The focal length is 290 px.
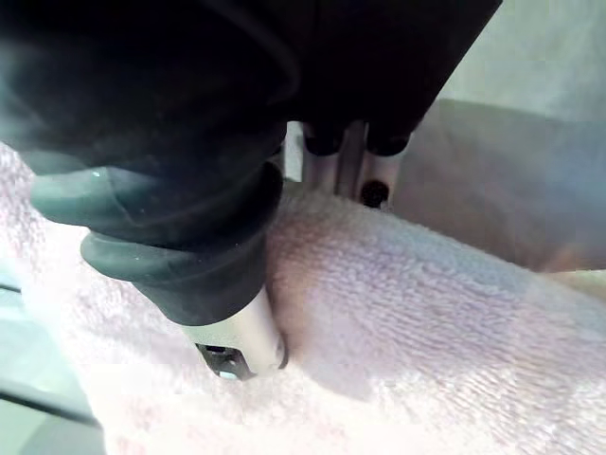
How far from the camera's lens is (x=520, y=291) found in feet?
0.282

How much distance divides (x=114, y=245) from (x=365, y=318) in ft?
0.234

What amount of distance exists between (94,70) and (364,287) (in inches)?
3.08

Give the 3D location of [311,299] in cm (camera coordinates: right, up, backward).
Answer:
(0.6, -1.9, -9.2)

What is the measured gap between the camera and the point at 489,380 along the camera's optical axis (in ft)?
0.293

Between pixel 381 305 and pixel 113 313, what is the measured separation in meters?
0.105

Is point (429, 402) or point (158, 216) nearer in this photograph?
point (158, 216)

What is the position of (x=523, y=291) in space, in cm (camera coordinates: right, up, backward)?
(6.9, -1.6, -8.6)

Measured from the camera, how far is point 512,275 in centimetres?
8.4

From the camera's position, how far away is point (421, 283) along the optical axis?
0.285 ft

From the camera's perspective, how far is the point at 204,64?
4.7 centimetres

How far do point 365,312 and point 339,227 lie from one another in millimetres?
28

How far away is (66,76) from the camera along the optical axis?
0.039 m

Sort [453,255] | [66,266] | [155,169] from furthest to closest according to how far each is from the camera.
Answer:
[66,266] → [453,255] → [155,169]

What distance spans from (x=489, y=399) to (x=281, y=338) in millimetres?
68

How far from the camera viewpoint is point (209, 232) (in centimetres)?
5.9

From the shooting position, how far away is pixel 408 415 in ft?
0.331

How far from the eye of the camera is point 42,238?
11.2 centimetres

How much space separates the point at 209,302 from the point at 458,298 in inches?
2.90

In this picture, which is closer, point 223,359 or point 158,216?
point 158,216

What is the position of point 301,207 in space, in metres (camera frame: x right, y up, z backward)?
(0.002, 0.010, -0.088)

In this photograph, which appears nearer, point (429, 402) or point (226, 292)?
point (226, 292)

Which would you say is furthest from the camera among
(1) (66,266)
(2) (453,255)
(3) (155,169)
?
(1) (66,266)
